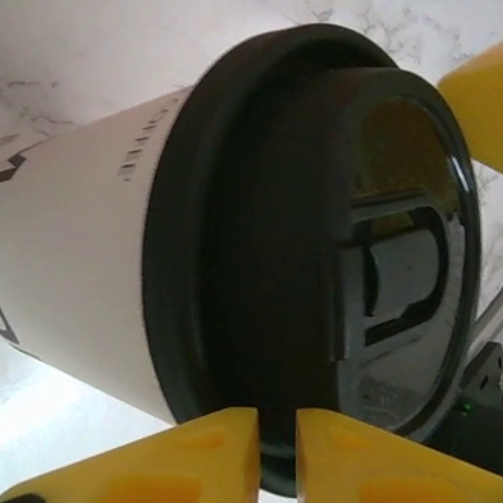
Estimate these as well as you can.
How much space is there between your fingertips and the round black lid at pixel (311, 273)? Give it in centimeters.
2.7 centimeters
